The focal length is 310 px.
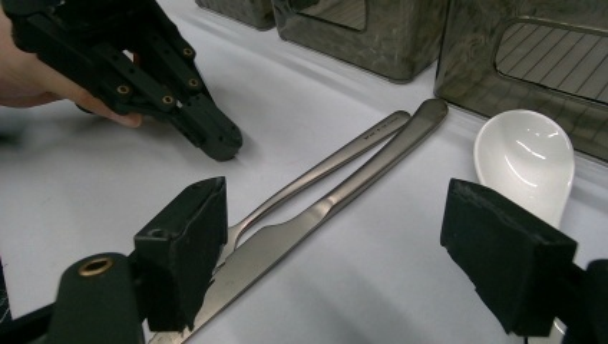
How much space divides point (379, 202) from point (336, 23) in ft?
0.49

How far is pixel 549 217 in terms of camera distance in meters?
0.14

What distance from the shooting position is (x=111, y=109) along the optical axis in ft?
0.57

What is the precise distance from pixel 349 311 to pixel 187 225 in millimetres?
90

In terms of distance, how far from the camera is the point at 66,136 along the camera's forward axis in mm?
256

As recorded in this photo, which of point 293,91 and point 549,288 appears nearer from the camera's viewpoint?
point 549,288

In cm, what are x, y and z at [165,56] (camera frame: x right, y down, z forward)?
(-8.2, -6.9, 18.5)

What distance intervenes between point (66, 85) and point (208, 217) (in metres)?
0.16

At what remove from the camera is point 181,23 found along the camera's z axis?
378mm

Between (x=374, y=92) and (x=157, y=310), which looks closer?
(x=157, y=310)

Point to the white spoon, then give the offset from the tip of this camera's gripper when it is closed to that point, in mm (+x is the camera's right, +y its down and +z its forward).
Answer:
[526, 161], offset (103, -12, 42)

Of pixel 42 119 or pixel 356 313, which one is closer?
pixel 356 313

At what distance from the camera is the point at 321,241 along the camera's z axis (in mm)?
155

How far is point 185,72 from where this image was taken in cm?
18.9

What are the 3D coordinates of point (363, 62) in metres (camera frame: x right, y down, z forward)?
(0.046, -0.085, 0.240)

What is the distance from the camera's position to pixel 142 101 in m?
0.17

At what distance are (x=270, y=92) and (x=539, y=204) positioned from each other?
18.9 cm

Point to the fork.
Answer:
(316, 175)

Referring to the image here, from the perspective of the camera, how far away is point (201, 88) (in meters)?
0.19
